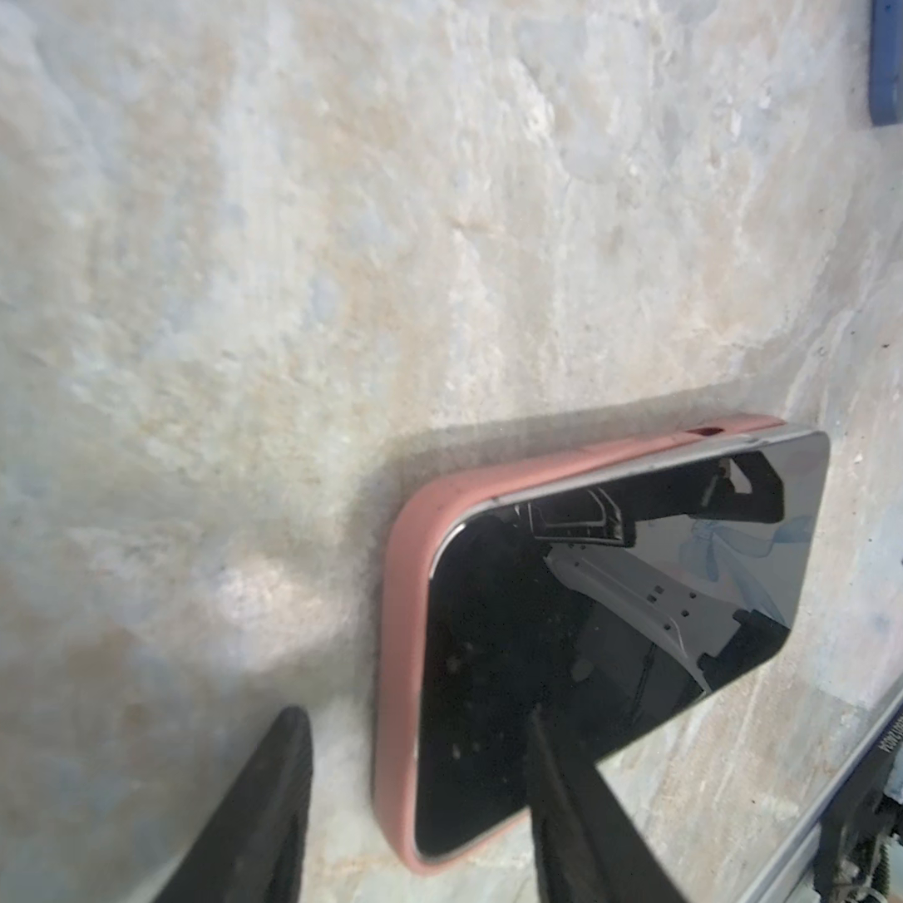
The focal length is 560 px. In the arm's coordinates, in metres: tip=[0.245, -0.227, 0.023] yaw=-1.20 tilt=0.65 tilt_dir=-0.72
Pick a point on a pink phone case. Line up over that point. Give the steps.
Pink phone case: pixel (401, 596)
Going straight down, the gripper lands at: (394, 719)
Offset right in the image ≈ 0.002 m
Offset up in the image ≈ 0.021 m
Image right, in the arm's axes = (cos(yaw), sin(yaw)) = (cos(-1.20), sin(-1.20)) = (0.362, -0.932)
Image up, in the arm's axes = (-sin(yaw), cos(yaw)) = (0.932, 0.362)
Move = offset right × image right + offset up × image up = 0.002 × (0.362, -0.932) + 0.021 × (0.932, 0.362) = (0.020, 0.006) m
Goal = tip + move = (0.245, -0.227) + (0.020, 0.006) = (0.265, -0.221) m
Length of the move = √(0.020² + 0.006²) = 0.021 m
Already lined up (within 0.02 m)? 0.021 ≥ 0.02, so no
